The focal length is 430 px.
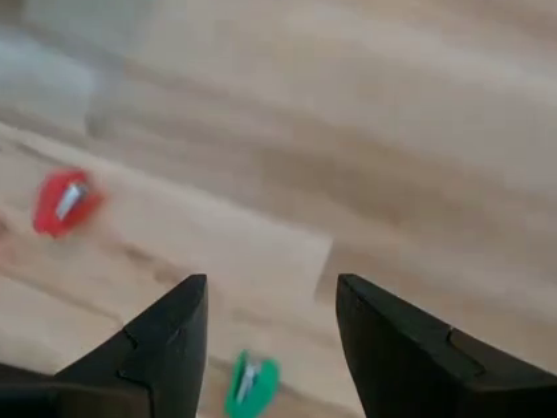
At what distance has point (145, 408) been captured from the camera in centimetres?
5.4

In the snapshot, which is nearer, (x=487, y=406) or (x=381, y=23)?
(x=487, y=406)

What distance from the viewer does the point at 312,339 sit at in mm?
230

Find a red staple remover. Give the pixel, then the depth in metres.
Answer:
(64,203), 0.226 metres

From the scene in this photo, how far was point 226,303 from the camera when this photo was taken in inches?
9.29

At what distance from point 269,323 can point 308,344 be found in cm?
2.3

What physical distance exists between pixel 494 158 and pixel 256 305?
0.440 ft

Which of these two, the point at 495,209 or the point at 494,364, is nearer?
the point at 494,364

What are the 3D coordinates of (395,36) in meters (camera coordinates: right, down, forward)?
(0.051, -0.075, 0.194)

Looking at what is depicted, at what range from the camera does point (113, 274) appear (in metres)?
0.247

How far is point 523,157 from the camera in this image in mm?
195

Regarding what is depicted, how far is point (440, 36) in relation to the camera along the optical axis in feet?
0.626

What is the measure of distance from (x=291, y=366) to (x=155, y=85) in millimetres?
167

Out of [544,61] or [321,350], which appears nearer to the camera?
[544,61]

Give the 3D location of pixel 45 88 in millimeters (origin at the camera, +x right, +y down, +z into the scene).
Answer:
(-131, -68, 231)

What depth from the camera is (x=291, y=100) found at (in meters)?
0.208

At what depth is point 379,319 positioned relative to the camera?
3.22 inches

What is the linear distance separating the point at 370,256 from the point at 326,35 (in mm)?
106
